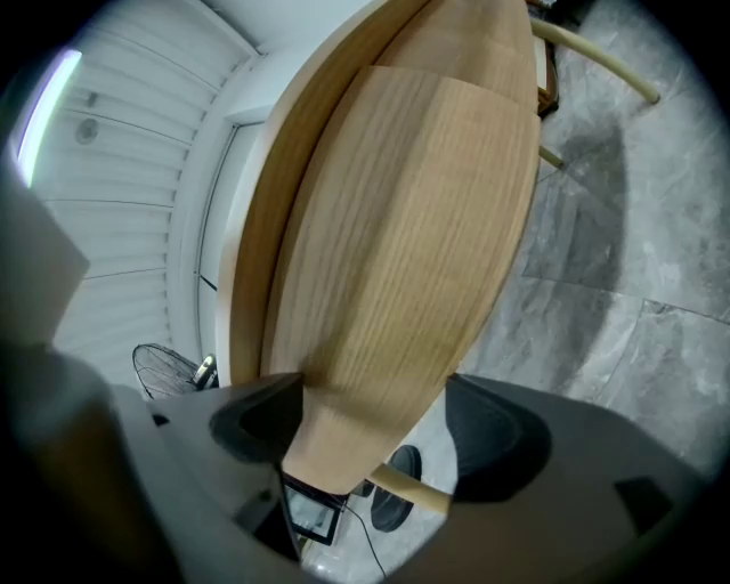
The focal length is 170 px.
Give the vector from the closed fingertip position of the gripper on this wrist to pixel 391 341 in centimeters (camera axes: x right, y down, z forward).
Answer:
(1.6, -3.2, -3.7)

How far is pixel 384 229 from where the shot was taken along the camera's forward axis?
0.060 m

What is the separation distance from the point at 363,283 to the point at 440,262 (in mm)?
30

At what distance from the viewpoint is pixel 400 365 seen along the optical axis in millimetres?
70

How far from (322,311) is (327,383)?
0.039 meters

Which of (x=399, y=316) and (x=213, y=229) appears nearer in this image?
(x=399, y=316)

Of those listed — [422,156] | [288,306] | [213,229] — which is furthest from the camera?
[213,229]

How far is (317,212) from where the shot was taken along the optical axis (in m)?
0.065

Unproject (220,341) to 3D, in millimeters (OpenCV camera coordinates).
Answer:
(-84, 28, 78)

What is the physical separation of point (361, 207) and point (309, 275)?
0.035 m

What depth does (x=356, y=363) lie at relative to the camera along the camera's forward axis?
2.95 inches

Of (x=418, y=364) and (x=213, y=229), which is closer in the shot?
(x=418, y=364)

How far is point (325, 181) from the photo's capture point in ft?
0.203

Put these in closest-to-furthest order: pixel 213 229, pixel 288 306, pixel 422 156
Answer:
pixel 422 156
pixel 288 306
pixel 213 229

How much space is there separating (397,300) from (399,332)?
0.53 inches

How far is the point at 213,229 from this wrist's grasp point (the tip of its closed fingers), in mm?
2197

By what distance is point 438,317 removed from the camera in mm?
63

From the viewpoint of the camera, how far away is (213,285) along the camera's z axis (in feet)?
4.945

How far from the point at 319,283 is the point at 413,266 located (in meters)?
0.038

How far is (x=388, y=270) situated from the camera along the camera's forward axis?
63mm

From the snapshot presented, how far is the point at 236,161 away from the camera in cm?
121.4

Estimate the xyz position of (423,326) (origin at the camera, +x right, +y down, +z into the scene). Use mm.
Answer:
(21, 14, 65)

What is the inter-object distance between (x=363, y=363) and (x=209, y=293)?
7.691ft

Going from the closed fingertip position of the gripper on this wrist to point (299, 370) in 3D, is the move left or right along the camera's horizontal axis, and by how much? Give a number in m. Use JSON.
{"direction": "left", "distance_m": 0.030}

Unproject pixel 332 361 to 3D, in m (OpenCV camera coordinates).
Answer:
(-0.017, 0.033, 0.077)

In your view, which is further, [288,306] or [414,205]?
[288,306]

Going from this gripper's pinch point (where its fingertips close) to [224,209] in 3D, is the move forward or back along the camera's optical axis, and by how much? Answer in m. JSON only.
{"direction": "forward", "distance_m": 1.216}
